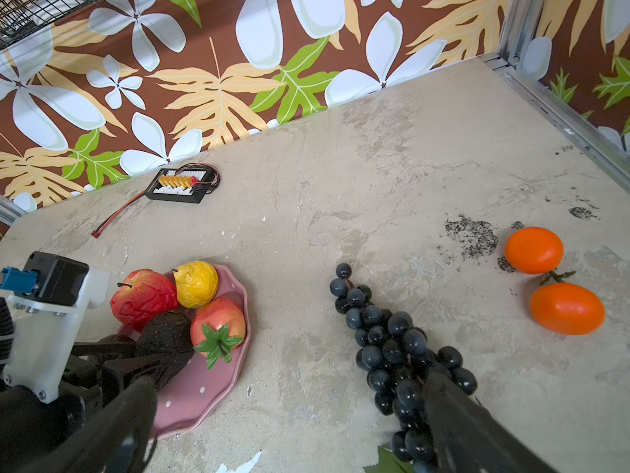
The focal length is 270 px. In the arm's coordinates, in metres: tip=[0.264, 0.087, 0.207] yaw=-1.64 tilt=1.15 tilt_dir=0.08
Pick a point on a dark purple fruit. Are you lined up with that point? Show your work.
Dark purple fruit: pixel (463, 377)
Spot straight below the gripper: (357, 437)
Offset right in the picture ≈ 0.088 m
Offset up in the picture ≈ 0.030 m
Picture right, in the arm's axes = (cos(yaw), sin(yaw)) = (cos(-1.64), sin(-1.64)) = (-0.069, -0.998)
Picture up, in the arm's axes = (-sin(yaw), cos(yaw)) = (0.998, -0.069)
Move = offset right × picture right + offset up × picture up = 0.088 × (-0.069, -0.998) + 0.030 × (0.998, -0.069) = (0.024, -0.090) m
New position = tip + move = (0.264, 0.087) + (0.024, -0.090) = (0.288, -0.003) m
Distance to move = √(0.024² + (-0.090)²) = 0.093 m
Lined up (within 0.02 m)? 0.093 ≥ 0.02, so no
